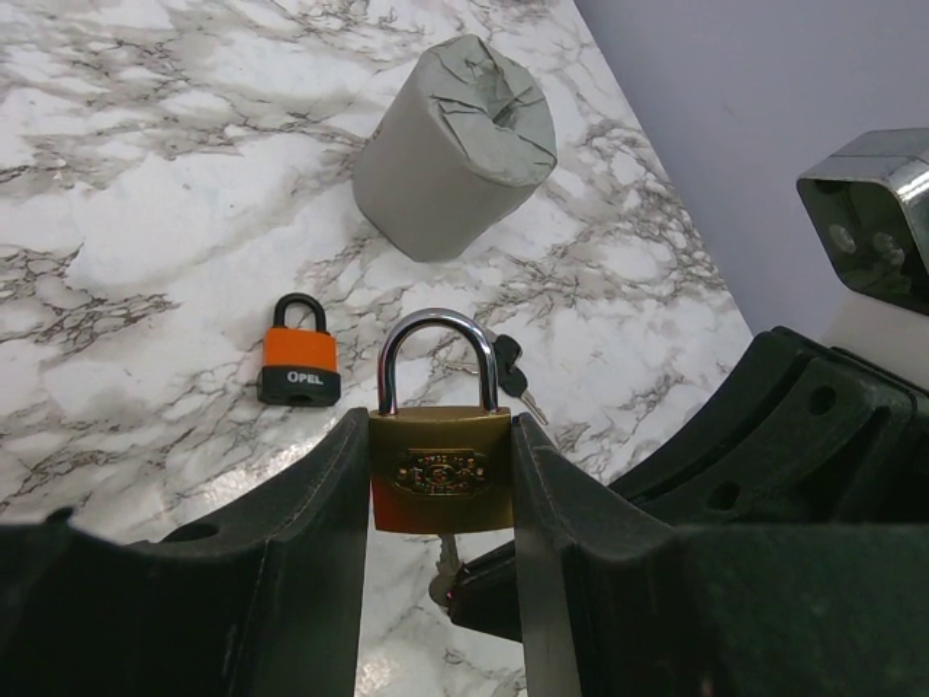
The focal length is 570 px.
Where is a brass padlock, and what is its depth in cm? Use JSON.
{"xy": [440, 458], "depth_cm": 14.2}
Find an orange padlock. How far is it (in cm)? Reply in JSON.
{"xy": [298, 376], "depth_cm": 32.3}
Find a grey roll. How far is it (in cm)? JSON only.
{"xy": [459, 151], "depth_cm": 33.0}
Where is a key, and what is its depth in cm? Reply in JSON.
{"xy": [450, 562], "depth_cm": 16.2}
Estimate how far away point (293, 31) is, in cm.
44.4
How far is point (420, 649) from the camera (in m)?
0.33
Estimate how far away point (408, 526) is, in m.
0.15
